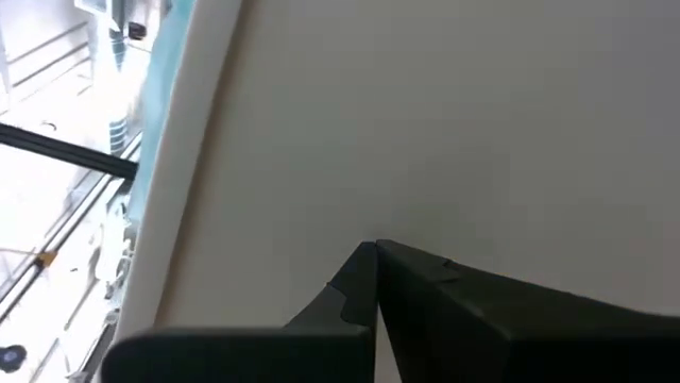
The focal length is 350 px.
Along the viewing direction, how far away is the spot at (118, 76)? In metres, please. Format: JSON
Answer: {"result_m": 4.08}
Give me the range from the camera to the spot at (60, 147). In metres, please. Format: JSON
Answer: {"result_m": 0.70}
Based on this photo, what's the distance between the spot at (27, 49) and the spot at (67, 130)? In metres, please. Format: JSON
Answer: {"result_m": 0.96}
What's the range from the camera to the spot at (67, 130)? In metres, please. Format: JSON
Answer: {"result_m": 3.74}
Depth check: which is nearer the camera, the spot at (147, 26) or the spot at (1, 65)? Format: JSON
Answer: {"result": "spot at (1, 65)"}
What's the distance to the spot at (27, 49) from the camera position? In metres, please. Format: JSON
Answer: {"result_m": 3.00}
